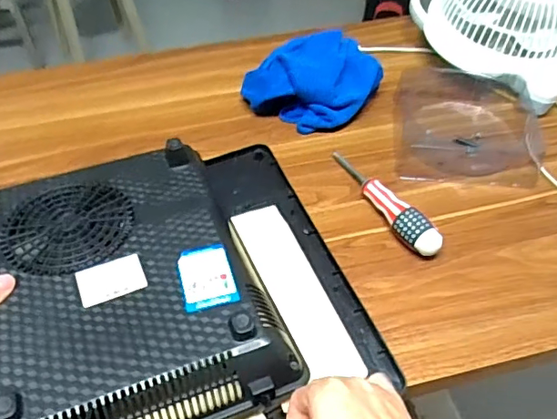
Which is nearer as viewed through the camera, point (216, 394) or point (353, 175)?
point (216, 394)

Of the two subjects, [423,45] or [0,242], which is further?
[423,45]

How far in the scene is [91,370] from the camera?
0.407 meters

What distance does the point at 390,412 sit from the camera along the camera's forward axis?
0.361 m

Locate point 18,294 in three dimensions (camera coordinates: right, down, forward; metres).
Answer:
(-0.222, 0.073, 0.454)

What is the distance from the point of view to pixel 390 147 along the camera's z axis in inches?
27.16

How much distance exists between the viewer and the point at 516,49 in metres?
0.754

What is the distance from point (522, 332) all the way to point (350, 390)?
0.240 metres

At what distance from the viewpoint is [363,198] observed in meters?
0.624

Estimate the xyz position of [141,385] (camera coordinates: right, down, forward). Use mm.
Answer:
(-103, 132, 399)

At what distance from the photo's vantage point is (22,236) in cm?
51.0

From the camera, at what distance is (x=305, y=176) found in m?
0.653

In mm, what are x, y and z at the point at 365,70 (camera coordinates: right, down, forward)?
(117, -187, 713)

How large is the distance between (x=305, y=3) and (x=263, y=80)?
198.0 cm

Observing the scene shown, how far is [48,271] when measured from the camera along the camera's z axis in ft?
1.563

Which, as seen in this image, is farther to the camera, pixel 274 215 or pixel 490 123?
pixel 490 123

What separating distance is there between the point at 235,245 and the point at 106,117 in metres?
0.314

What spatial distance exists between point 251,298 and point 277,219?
0.506 feet

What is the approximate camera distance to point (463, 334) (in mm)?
509

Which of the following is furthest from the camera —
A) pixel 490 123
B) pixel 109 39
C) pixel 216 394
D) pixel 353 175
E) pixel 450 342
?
pixel 109 39

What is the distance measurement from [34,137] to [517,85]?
2.188 feet

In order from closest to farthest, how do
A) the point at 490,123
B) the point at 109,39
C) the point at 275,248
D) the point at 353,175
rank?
the point at 275,248 → the point at 353,175 → the point at 490,123 → the point at 109,39

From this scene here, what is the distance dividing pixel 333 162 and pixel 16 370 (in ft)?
1.366
